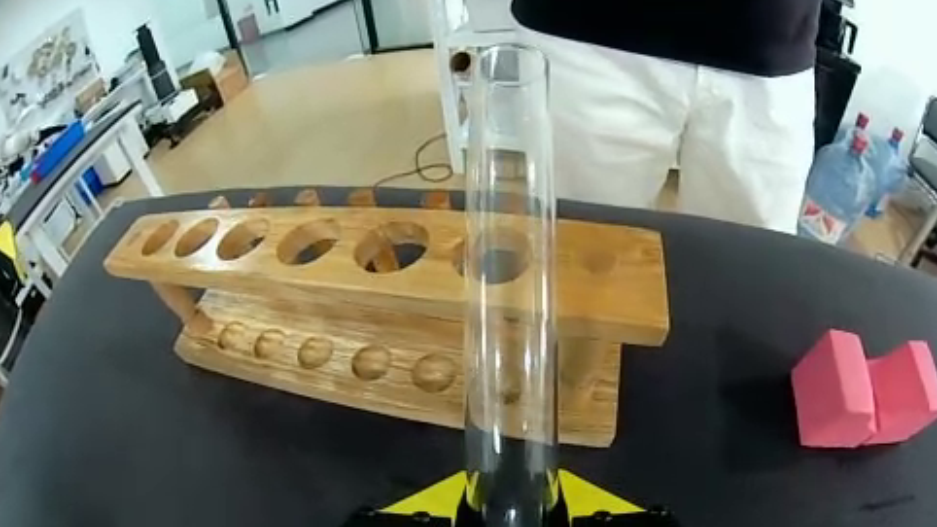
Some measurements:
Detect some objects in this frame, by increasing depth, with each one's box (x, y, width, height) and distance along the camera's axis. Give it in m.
pink block: [791, 331, 86, 116], 0.138 m
wooden test tube rack: [105, 202, 564, 245], 0.175 m
large plastic water bottle: [799, 132, 76, 113], 1.056 m
cardboard box: [181, 53, 70, 56], 2.304 m

